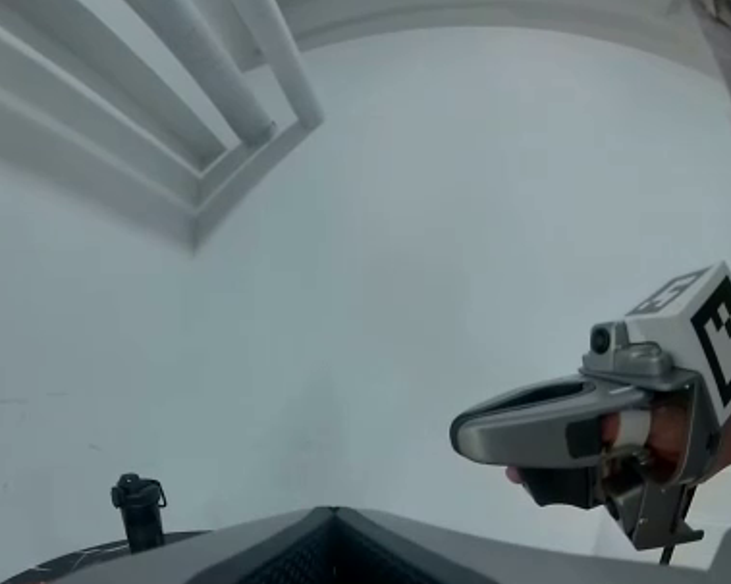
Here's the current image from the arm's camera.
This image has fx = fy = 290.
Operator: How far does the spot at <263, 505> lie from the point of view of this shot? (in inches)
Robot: 28.4 inches
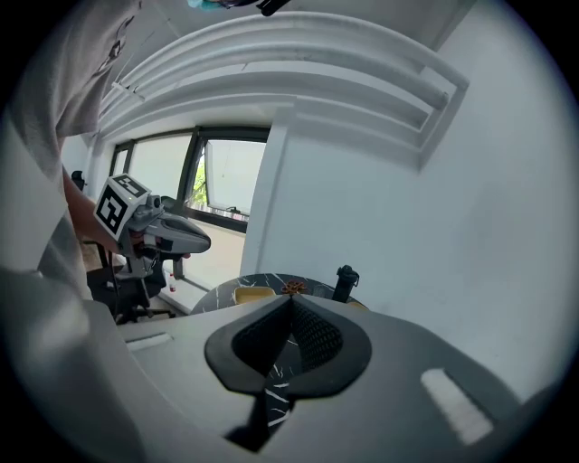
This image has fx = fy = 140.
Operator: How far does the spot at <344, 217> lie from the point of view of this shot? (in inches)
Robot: 31.5 inches
